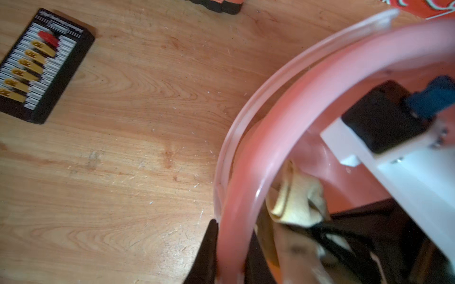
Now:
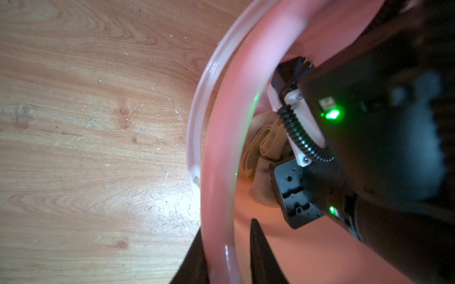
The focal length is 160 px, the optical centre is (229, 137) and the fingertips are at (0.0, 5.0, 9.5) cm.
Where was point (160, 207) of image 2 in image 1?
[194, 248]
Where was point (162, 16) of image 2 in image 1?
[202, 79]
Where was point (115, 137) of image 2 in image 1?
[159, 176]
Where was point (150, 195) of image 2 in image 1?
[186, 234]
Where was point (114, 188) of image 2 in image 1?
[154, 226]
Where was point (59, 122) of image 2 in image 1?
[118, 163]
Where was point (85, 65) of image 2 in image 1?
[143, 118]
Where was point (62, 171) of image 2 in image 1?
[114, 208]
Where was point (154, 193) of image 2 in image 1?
[189, 231]
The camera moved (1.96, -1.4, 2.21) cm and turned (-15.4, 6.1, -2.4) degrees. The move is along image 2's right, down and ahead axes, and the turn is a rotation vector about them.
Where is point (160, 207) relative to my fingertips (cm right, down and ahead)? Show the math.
Same point in image 1: (194, 248)
Lens distortion: small
With the camera's turn undone = (194, 248) rotated by (15.4, -6.1, 2.4) degrees = (178, 194)
Parallax in x = 178 - 160 = 18 px
Pixels from centre = 178 - 229 = -51 px
Depth = (focal length · move right - pixels from centre · move ahead) / parallax = (160 · 1.96 - (-51) · 2.21) / 18 = (313.6 - (-112.71)) / 18 = 426.31 / 18 = 23.7 cm
Right of the camera ≈ -10.3 cm
Down from the camera ≈ 9.7 cm
Offset = (right, down, depth) - fingertips = (-10.3, 9.7, 23.7) - (0.0, 5.0, 9.5) = (-10.3, 4.7, 14.2) cm
Would closing now pinch that exact spot? no
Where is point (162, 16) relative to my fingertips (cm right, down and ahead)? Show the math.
Same point in image 1: (202, 79)
Lens distortion: small
With the camera's turn undone = (202, 79) rotated by (15.4, -6.1, 2.4) degrees = (182, 19)
Parallax in x = 182 - 162 = 20 px
Pixels from centre = 182 - 229 = -47 px
Depth = (focal length · move right - pixels from centre · move ahead) / parallax = (160 · 1.96 - (-47) · 2.21) / 20 = (313.6 - (-103.87)) / 20 = 417.47 / 20 = 20.9 cm
Right of the camera ≈ -8.8 cm
Down from the camera ≈ -14.9 cm
Offset = (right, down, depth) - fingertips = (-8.8, -14.9, 20.9) - (0.0, 5.0, 9.5) = (-8.8, -19.9, 11.4) cm
Would closing now pinch that exact spot? no
